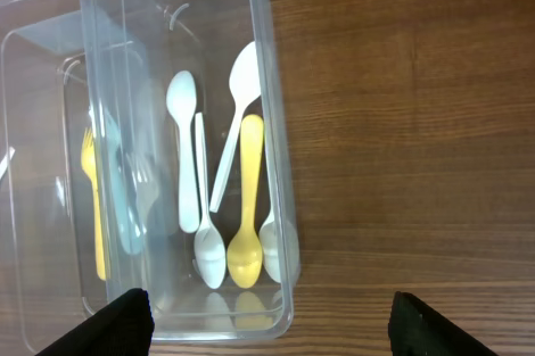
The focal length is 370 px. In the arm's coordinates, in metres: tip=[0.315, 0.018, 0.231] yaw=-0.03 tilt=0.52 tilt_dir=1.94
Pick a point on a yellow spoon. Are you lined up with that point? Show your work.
Yellow spoon: at (244, 249)
Spot straight below the gripper: (330, 224)
Offset right in the image ~ -0.076 m
Offset up in the image ~ -0.023 m
Image right, in the arm's axes = (cos(yaw), sin(yaw)) = (cos(-0.03), sin(-0.03)) = (1.000, -0.030)
Image up, in the arm's axes = (-sin(yaw), cos(yaw)) = (0.030, 1.000)
Move = offset right * image right + offset up * image up = -0.076 * (1.000, -0.030) + (-0.023) * (0.030, 1.000) = (-0.077, -0.021) m
Goal = tip + move = (0.315, 0.018) + (-0.077, -0.021) = (0.238, -0.003) m
Distance to move = sqrt((-0.077)**2 + (-0.021)**2) = 0.080 m
Lined up (within 0.02 m)? 0.080 >= 0.02, so no
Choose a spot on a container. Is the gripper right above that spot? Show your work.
Container: at (74, 54)
Spot straight below the gripper: (330, 224)
Offset right in the image ~ -0.270 m
Offset up in the image ~ 0.176 m
Image right, in the arm's axes = (cos(yaw), sin(yaw)) = (cos(-0.03), sin(-0.03)) = (1.000, -0.030)
Image up, in the arm's axes = (-sin(yaw), cos(yaw)) = (0.030, 1.000)
Move = offset right * image right + offset up * image up = -0.270 * (1.000, -0.030) + 0.176 * (0.030, 1.000) = (-0.265, 0.184) m
Goal = tip + move = (0.315, 0.018) + (-0.265, 0.184) = (0.050, 0.202) m
Distance to move = sqrt((-0.265)**2 + 0.184**2) = 0.323 m
Lined up (within 0.02 m)? 0.323 >= 0.02, so no
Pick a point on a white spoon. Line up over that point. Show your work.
White spoon: at (180, 92)
Spot straight below the gripper: (330, 224)
Offset right in the image ~ -0.146 m
Offset up in the image ~ 0.128 m
Image right, in the arm's axes = (cos(yaw), sin(yaw)) = (cos(-0.03), sin(-0.03)) = (1.000, -0.030)
Image up, in the arm's axes = (-sin(yaw), cos(yaw)) = (0.030, 1.000)
Move = offset right * image right + offset up * image up = -0.146 * (1.000, -0.030) + 0.128 * (0.030, 1.000) = (-0.142, 0.132) m
Goal = tip + move = (0.315, 0.018) + (-0.142, 0.132) = (0.173, 0.150) m
Distance to move = sqrt((-0.142)**2 + 0.132**2) = 0.194 m
Already lined up (within 0.02 m)? 0.194 >= 0.02, so no
